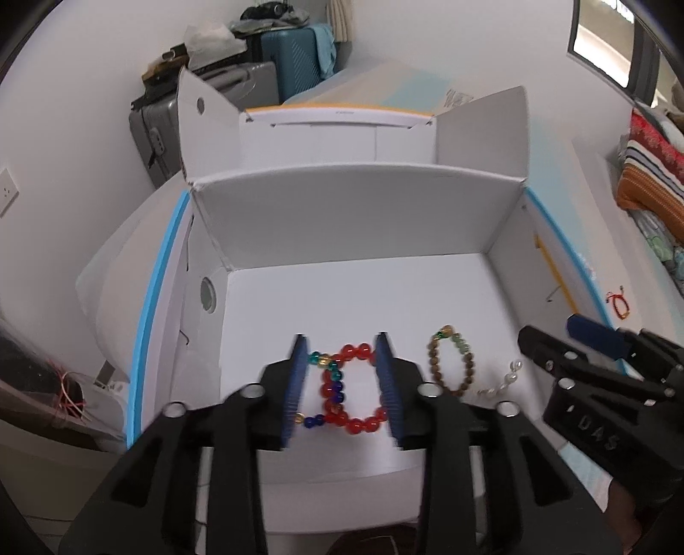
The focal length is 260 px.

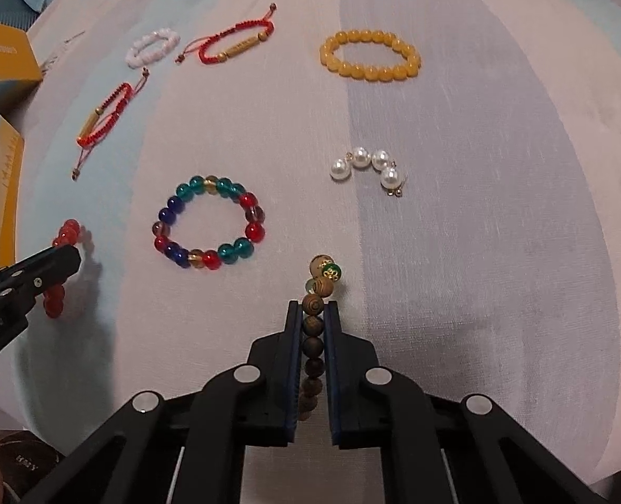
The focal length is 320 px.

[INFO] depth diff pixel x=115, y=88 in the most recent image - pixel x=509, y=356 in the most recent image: 4.9 in
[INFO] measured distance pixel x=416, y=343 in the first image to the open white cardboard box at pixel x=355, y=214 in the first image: 5.3 in
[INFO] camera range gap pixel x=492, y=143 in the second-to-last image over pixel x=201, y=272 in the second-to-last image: 2.1 in
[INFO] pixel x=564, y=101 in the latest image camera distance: 6.4 in
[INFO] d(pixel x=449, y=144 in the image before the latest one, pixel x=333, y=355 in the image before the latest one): 14.9 in
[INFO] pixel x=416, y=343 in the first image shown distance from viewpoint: 9.5 in
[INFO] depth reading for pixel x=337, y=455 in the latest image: 5.1 in
